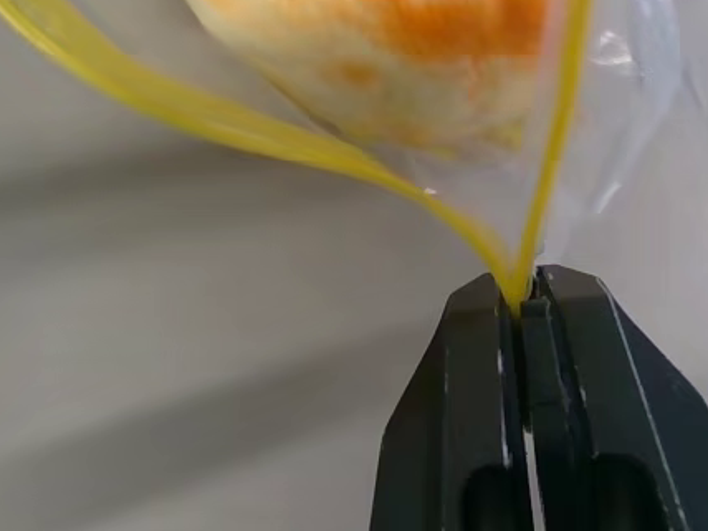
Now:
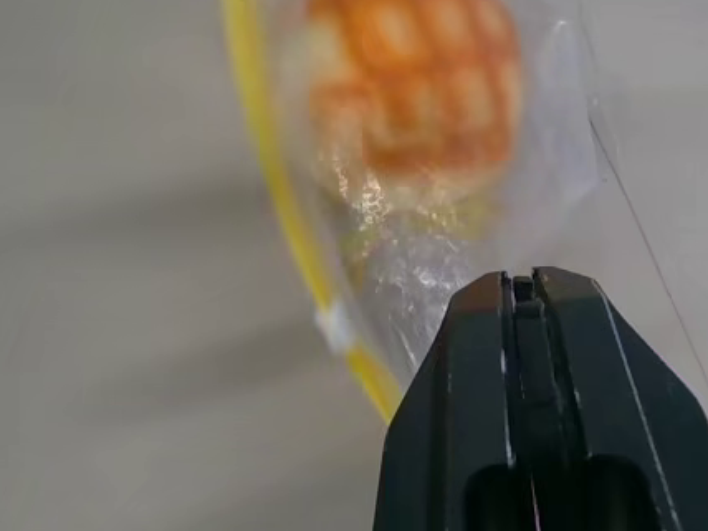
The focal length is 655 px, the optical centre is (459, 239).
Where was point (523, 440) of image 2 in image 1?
on the gripper
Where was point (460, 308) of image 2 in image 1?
on the gripper
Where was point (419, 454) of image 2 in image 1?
on the gripper
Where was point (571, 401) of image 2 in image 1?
on the gripper
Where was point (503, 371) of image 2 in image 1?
on the gripper
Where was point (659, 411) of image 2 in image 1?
on the gripper
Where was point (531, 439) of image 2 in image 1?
on the gripper
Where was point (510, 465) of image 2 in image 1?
on the gripper
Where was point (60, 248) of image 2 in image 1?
out of view
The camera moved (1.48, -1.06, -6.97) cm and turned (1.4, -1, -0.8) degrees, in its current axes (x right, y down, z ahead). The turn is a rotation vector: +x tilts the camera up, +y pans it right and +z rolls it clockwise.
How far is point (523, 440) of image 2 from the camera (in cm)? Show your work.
Same point in image 1: it moves with the camera, so can't triangulate
Depth ≈ 6.5 cm
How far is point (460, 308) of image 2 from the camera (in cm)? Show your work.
Same point in image 1: it moves with the camera, so can't triangulate
Depth ≈ 8.0 cm
